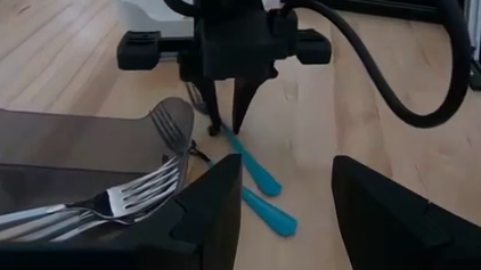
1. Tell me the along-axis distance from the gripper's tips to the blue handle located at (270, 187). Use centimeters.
17.8
